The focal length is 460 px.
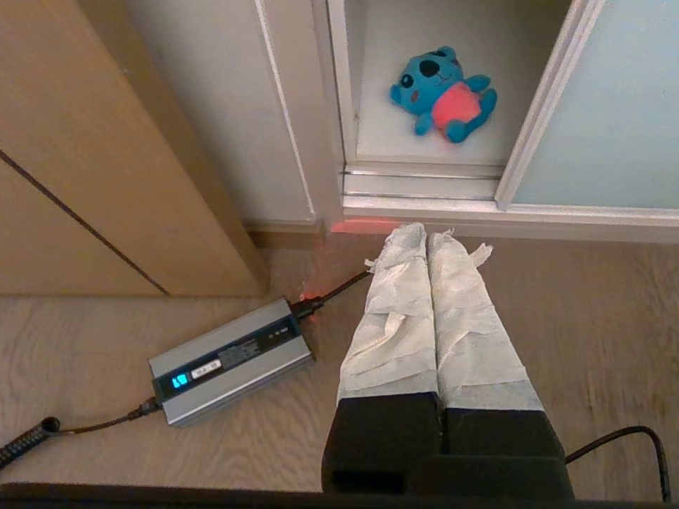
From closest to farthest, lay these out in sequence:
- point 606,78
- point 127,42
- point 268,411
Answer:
point 127,42, point 606,78, point 268,411

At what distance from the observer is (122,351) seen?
76.6cm

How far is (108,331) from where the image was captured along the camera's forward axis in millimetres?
781

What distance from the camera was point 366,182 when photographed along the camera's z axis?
0.789 metres

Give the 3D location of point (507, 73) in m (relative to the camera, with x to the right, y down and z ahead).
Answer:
(0.320, -0.347, 0.856)

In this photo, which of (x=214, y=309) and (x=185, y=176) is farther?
(x=214, y=309)

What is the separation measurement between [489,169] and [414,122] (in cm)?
15.9

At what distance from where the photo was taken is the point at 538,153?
0.627 m

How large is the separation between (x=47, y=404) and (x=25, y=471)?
95 millimetres

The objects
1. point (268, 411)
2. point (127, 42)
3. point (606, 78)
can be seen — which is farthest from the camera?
point (268, 411)

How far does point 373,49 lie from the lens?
2.975 ft

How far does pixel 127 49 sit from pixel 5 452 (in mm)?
627

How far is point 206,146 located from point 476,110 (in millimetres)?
431

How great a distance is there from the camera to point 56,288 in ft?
2.483

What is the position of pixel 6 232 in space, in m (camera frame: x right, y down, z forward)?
(-0.406, -0.026, 0.593)

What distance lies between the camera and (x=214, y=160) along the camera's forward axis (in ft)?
2.090

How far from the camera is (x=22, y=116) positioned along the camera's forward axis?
1.326ft

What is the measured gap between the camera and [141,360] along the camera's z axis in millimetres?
757

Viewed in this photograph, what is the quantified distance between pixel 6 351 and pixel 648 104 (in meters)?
1.006

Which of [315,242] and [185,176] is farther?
[315,242]

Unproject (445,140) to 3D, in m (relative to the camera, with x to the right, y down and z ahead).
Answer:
(0.187, -0.203, 0.804)

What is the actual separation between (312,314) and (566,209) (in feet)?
1.495

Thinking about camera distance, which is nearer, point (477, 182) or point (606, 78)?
point (606, 78)
